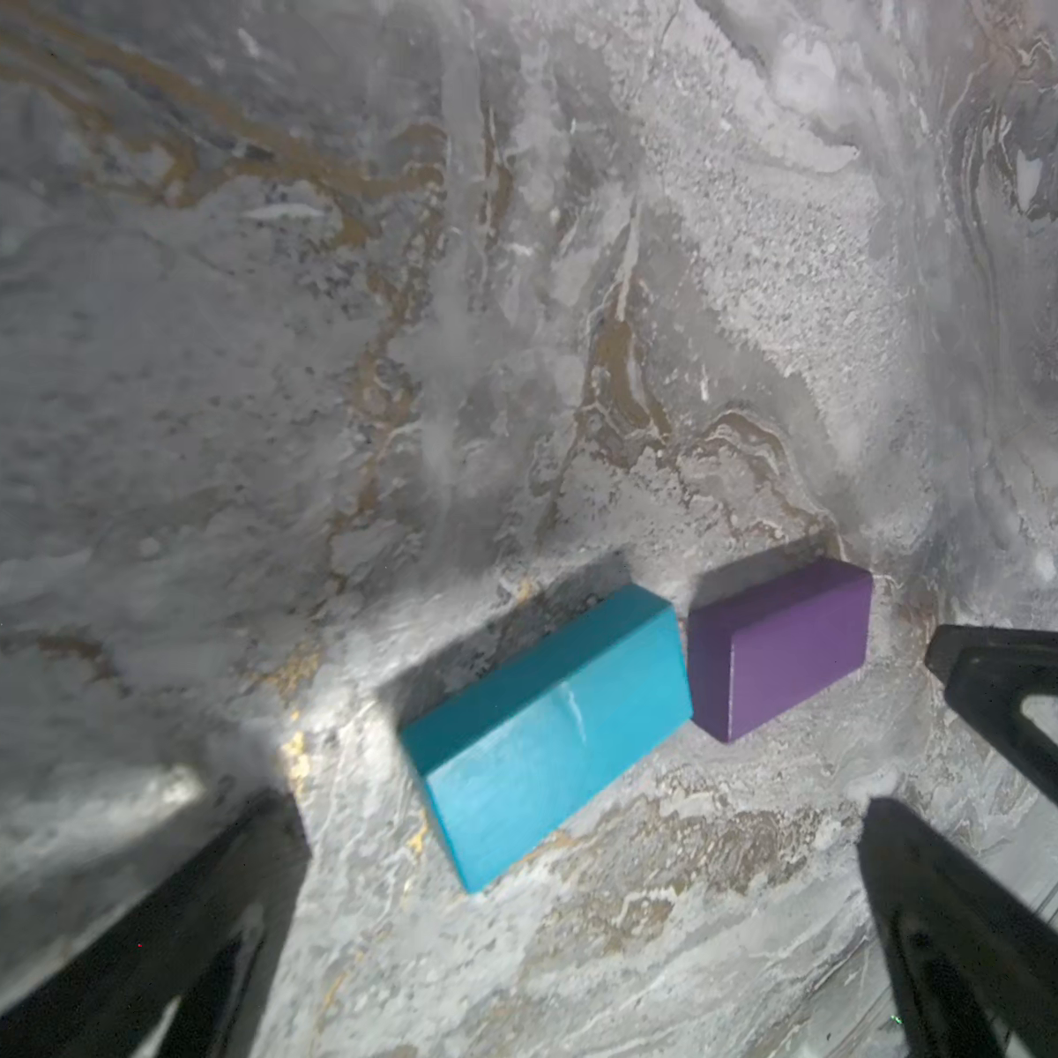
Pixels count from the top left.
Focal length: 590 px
Input: Find the true width of the teal block located at x=532, y=740. Give it in mm. Roughly is fine.
Output: 32
Input: Give me the depth of the purple block located at x=778, y=641. Give it in mm. Roughly is fine.
Output: 150
Input: Tell me how far into the scene the teal block located at x=532, y=740 sits, measured from the camera. Give it in mm. Roughly is fine.
Output: 111
Input: What's the real length of the teal block located at x=532, y=740, longest dimension in mm? Roughly is fine.
Output: 58
Input: how far away is the purple block located at x=778, y=641 from the teal block located at x=532, y=740
Give it in mm. Roughly is fine.
Output: 71
